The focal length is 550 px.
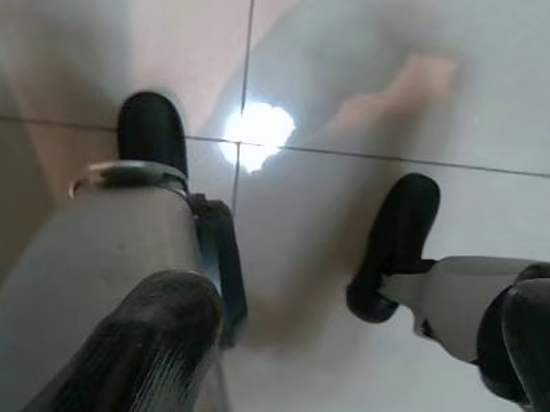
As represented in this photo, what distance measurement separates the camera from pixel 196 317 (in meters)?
0.09

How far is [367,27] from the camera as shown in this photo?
60.5 centimetres

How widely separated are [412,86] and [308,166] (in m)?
0.15

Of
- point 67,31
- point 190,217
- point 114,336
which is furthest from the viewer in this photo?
point 67,31

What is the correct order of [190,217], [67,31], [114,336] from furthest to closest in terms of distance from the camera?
1. [67,31]
2. [190,217]
3. [114,336]

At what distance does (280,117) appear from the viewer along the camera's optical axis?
61.2cm

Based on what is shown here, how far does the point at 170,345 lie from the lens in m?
0.08

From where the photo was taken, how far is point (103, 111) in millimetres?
585

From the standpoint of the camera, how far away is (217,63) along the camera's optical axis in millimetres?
587

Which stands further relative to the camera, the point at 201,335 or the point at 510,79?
the point at 510,79

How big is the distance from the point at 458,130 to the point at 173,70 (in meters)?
0.33

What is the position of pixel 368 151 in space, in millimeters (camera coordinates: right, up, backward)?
(110, 62, -635)

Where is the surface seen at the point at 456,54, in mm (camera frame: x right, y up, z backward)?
(209, 173, -620)

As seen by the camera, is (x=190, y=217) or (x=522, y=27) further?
(x=522, y=27)

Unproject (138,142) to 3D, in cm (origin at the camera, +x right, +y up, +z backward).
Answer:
(-13.7, 6.3, -57.0)

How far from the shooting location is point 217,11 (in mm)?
576

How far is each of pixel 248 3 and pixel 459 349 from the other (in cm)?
40.0

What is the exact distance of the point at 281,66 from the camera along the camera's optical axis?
599 millimetres

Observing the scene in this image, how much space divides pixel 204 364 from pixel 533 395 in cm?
5.9

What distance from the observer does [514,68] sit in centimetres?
63.9

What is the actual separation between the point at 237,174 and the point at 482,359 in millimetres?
353

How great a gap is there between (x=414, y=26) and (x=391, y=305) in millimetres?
313
